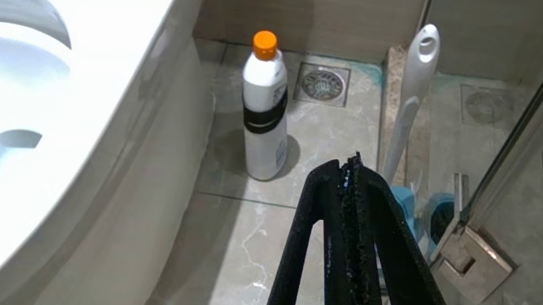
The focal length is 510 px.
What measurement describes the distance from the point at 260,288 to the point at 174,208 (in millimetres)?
171

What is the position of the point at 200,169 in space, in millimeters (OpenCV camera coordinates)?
(-114, 26, 823)

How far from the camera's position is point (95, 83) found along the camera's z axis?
43.0cm

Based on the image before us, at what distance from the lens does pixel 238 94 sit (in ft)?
3.005

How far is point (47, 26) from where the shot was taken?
560 mm

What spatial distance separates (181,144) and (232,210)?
131 mm

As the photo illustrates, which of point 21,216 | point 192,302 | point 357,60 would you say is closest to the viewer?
point 21,216

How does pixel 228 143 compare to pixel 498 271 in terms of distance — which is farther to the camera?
pixel 228 143

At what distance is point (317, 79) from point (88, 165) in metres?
0.618

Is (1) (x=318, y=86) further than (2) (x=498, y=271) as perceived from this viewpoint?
Yes

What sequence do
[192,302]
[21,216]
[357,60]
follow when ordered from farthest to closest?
1. [357,60]
2. [192,302]
3. [21,216]

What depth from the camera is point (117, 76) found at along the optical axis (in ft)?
1.425

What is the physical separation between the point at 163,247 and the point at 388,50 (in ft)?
1.748

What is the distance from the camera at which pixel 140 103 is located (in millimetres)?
449

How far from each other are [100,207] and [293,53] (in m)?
0.628

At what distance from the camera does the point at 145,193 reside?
2.157 feet

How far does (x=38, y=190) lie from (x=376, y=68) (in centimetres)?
72.3

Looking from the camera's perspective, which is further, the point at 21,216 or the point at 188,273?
the point at 188,273

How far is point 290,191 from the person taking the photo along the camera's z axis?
809 mm

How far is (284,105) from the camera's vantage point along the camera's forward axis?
719 mm

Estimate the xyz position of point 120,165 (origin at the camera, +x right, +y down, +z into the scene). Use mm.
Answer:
(-128, 11, 436)

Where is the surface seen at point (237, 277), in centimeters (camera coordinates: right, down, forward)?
(-4.9, 17.9, 72.2)

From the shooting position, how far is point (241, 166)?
82.8 centimetres
